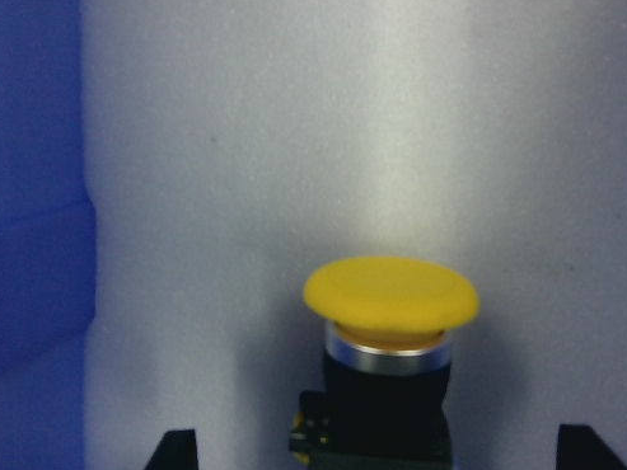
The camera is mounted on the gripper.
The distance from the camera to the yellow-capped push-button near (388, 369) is 0.126 m.
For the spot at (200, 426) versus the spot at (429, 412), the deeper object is the spot at (200, 426).
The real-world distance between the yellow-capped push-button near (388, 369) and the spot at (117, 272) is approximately 0.080 m.
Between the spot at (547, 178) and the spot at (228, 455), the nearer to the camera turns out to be the spot at (547, 178).
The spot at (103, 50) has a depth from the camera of 0.151 m.
